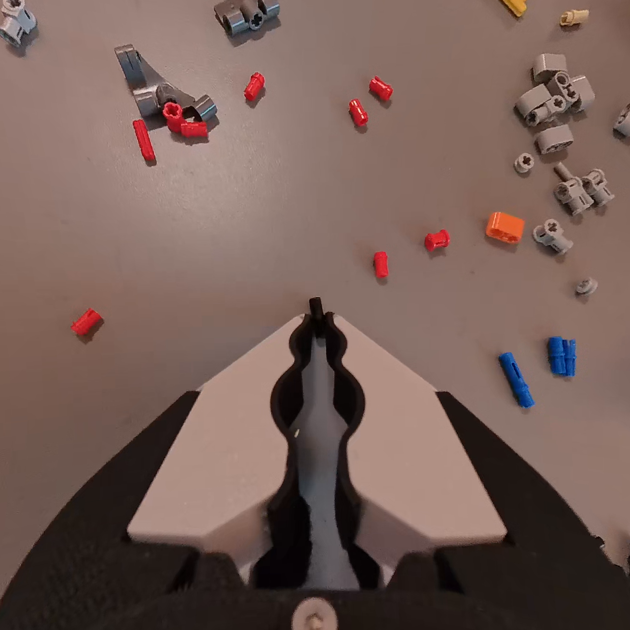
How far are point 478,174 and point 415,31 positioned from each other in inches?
2.91

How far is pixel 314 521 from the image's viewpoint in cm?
13.9

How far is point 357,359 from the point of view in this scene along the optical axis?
10.5cm

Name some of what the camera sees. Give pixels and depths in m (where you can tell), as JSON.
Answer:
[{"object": "tabletop", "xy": [6, 216], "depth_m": 0.152}, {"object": "small black pin", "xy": [316, 314]}]

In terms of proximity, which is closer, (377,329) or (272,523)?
(272,523)

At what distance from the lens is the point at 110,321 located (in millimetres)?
148

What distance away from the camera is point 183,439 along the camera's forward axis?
78 millimetres

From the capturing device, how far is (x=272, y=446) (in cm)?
7.7

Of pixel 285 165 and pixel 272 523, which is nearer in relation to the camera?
pixel 272 523

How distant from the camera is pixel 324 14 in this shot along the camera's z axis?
0.19 metres

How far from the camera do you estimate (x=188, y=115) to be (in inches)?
6.68

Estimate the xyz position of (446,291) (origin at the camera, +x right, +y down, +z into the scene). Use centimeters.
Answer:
(5.6, -0.8, 16.8)

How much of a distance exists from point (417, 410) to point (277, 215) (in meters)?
0.11

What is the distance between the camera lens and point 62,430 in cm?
13.7

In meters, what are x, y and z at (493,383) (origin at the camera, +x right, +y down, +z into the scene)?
(0.076, 0.030, 0.161)

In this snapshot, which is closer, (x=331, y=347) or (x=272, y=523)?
(x=272, y=523)

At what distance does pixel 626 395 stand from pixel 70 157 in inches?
9.91

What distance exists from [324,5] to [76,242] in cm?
15.1
